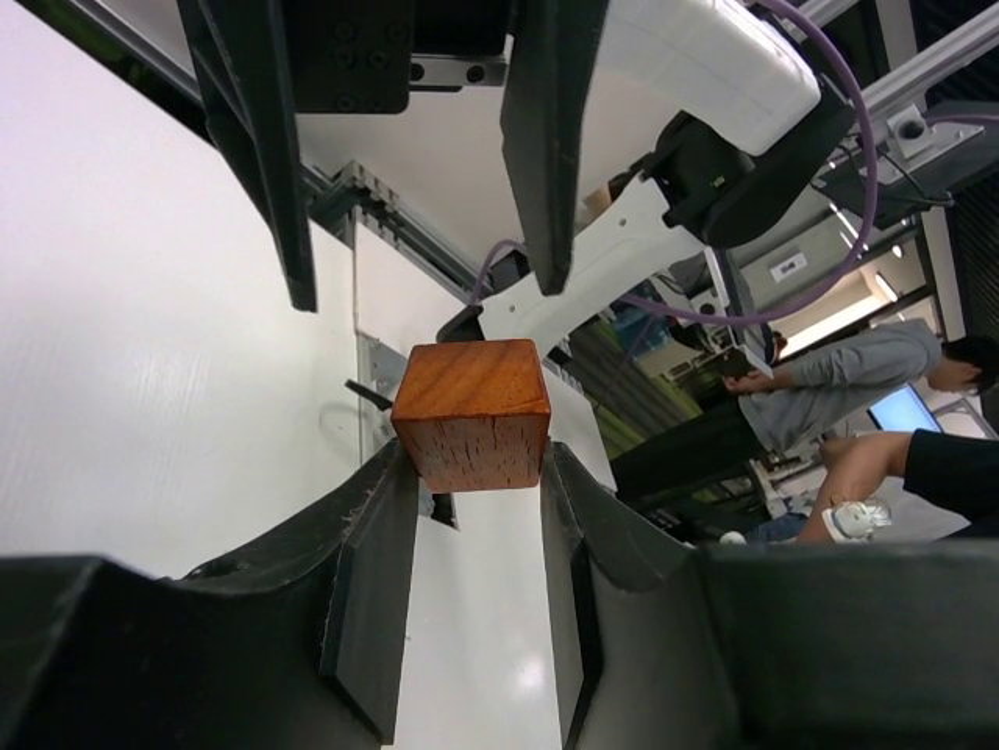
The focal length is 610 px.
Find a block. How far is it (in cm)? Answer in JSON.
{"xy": [473, 410], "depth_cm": 12.1}
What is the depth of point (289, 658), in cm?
6.1
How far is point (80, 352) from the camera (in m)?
0.40
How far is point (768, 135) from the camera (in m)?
0.38
